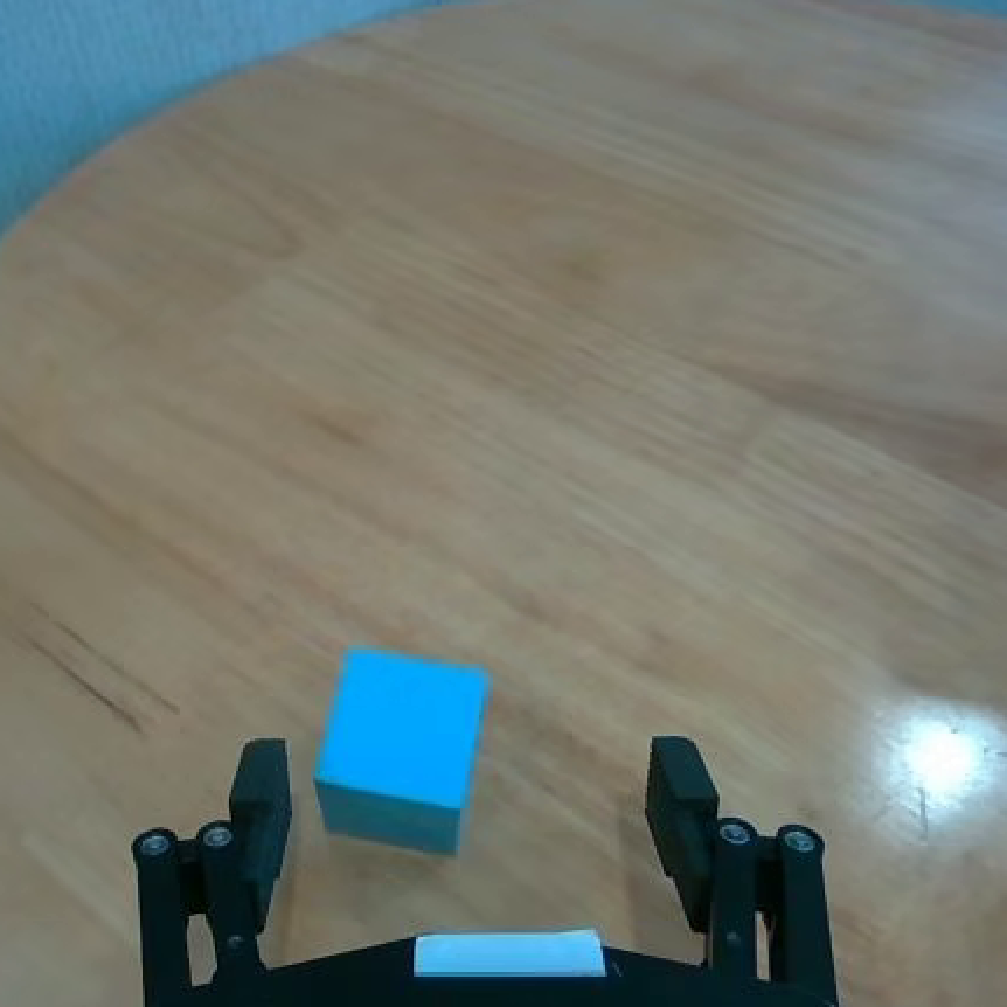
**Question:** Teleop here, how wide is the blue block located at (405,718) so I can set the jaws? Reply in plain English.
**Answer:** The blue block located at (405,718) is roughly 0.029 m across.

